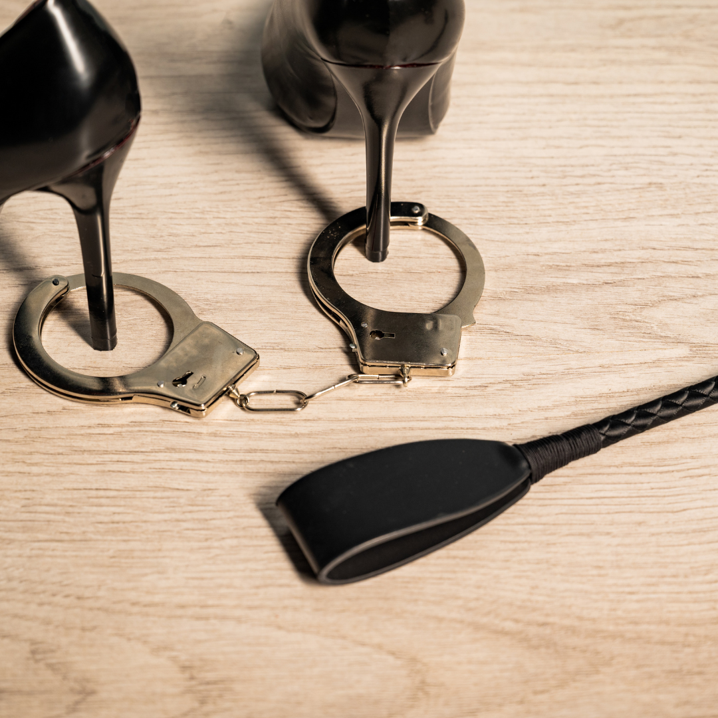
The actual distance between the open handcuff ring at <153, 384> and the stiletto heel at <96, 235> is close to 2.6 inches.
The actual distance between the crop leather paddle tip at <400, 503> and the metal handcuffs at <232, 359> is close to 4.2 inches.
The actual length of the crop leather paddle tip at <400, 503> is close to 3.6 inches.
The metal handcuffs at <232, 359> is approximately 3.0 inches in width.
